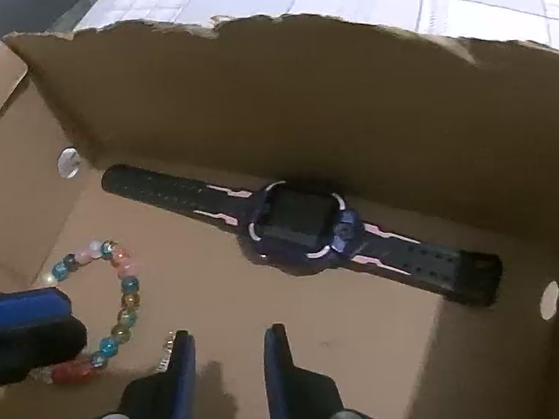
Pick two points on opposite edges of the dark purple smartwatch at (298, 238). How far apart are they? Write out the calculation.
Actual span ≈ 4.0 cm
Edges: (291, 269), (310, 187)
Span in the image = √((310 − 291)² + (269 − 187)²) = 84 px
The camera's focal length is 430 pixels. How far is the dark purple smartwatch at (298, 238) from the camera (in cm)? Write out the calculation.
Distance from the camera = focal length × actual span ÷ span in the image = 430 × 4.0 ÷ 84 = 20.5 cm
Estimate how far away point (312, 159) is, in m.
0.193
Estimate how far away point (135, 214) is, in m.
0.252
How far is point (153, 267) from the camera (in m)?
0.233
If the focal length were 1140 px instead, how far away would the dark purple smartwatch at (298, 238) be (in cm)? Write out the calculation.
Distance from the camera = focal length × actual span ÷ span in the image = 1140 × 4.0 ÷ 84 = 54.3 cm
